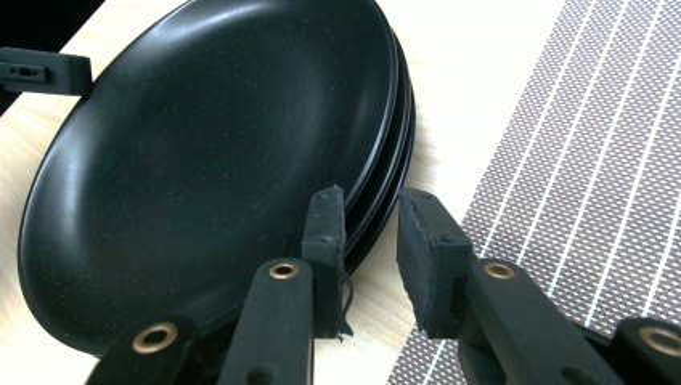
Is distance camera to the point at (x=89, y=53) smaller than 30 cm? no
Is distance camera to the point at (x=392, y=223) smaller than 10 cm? no
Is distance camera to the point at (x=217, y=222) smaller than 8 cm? no
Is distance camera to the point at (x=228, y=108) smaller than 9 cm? no
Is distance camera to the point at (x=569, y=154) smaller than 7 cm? no
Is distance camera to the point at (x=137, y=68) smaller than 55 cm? yes
